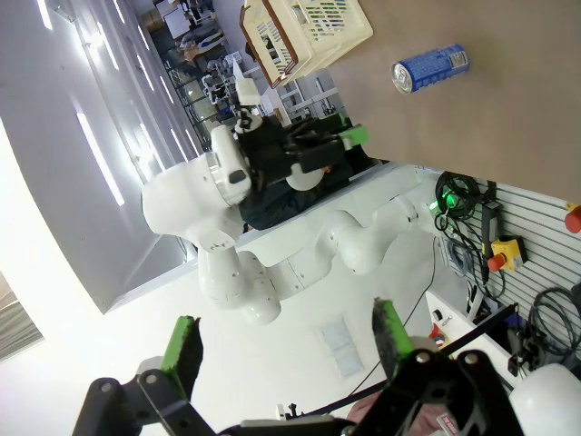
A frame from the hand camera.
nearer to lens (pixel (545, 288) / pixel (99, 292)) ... pixel (545, 288)
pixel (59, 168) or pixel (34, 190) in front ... pixel (34, 190)
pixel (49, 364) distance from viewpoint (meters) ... 1.78
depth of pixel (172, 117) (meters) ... 5.94
